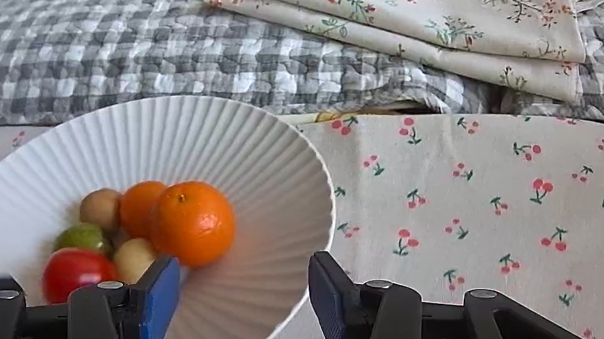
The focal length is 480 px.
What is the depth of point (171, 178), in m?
0.28
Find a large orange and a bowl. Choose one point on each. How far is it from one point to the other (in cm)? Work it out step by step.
Large orange: at (192, 216), depth: about 21.7 cm
Bowl: at (274, 179), depth: about 24.9 cm
Difference across the image: about 4.2 cm
Depth difference = 24.9 - 21.7 = 3.2 cm
Distance = sqrt(difference across the image^2 + depth difference^2) = sqrt(4.2^2 + 3.2^2) = 5.3 cm
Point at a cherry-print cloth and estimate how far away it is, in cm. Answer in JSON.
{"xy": [569, 216], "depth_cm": 21.4}
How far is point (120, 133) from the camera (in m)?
0.30
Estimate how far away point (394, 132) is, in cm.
28.8
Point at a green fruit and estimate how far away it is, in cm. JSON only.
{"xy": [82, 236], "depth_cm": 23.3}
